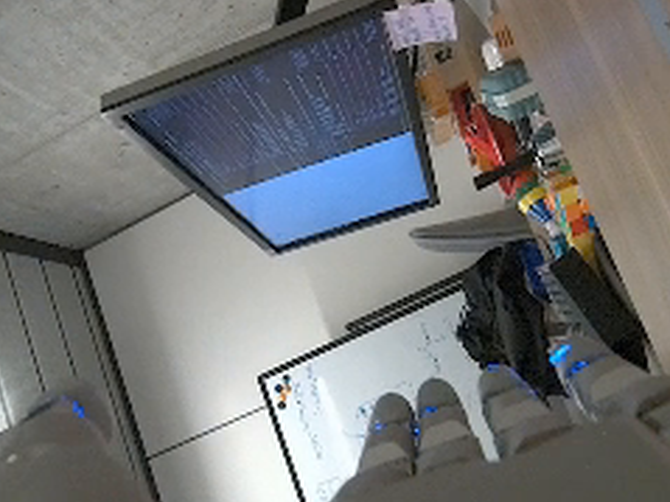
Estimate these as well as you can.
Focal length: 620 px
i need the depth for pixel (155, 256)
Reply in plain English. The distance between the lens and pixel (155, 256) is 2.60 metres.
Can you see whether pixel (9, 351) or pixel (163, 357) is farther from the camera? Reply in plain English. When pixel (9, 351) and pixel (163, 357) are compared by camera distance, the farther is pixel (163, 357).
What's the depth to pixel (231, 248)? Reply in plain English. From the lens, pixel (231, 248) is about 2.52 metres away.
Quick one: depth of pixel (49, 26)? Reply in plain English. Pixel (49, 26) appears at a camera distance of 1.49 metres.
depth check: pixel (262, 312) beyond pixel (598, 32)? Yes.
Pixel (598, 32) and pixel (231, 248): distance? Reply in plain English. The vector from pixel (598, 32) to pixel (231, 248) has a length of 2.21 metres.
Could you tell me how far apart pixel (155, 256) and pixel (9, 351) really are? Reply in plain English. The distance separating pixel (155, 256) and pixel (9, 351) is roughly 0.72 metres.
